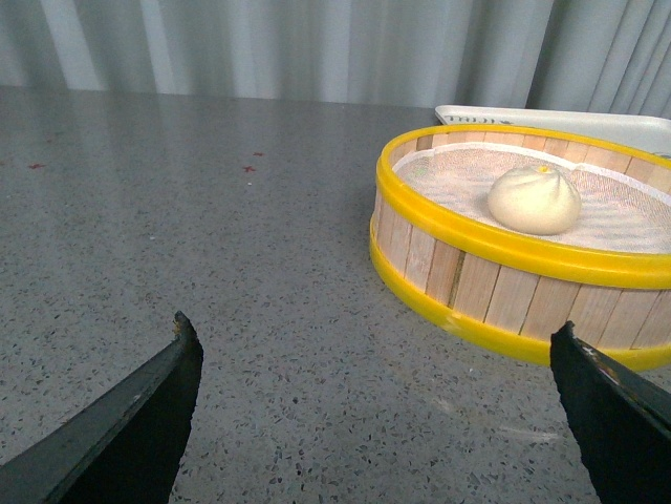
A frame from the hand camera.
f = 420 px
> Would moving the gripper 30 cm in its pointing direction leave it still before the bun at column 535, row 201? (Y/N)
N
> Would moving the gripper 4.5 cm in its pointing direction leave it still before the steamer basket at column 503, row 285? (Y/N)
Y
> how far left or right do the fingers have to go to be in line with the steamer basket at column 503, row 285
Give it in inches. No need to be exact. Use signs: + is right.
+3
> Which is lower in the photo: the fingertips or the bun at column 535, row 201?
the fingertips
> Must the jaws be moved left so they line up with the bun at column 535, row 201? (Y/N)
N
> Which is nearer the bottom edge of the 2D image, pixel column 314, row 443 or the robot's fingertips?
pixel column 314, row 443
